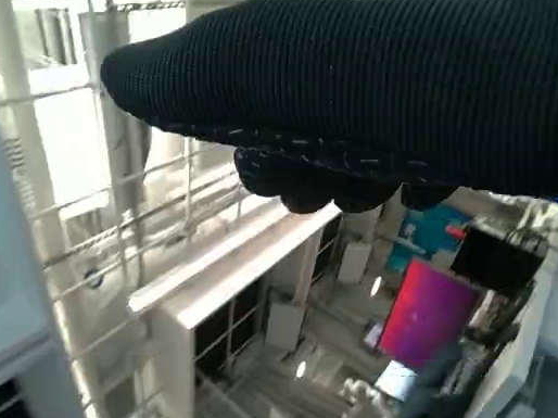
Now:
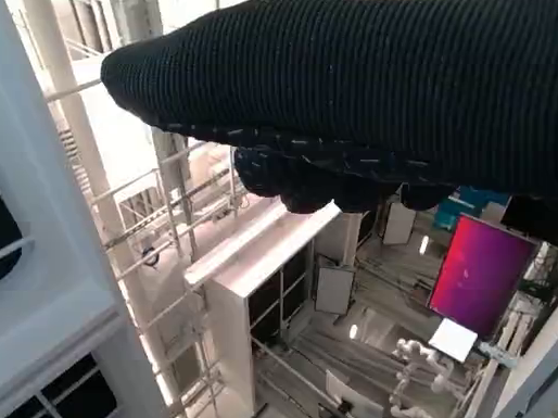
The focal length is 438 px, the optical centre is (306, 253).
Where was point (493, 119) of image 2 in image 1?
on the gripper
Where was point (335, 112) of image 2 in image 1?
on the gripper
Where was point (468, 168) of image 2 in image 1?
on the gripper
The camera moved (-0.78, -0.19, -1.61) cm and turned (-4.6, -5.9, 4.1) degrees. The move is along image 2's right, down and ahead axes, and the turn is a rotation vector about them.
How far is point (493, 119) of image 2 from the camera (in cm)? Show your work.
In image 1: it moves with the camera, so can't triangulate
Depth by eye ≈ 5.7 cm
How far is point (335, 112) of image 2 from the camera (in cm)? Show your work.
In image 1: it moves with the camera, so can't triangulate
Depth by eye ≈ 6.5 cm
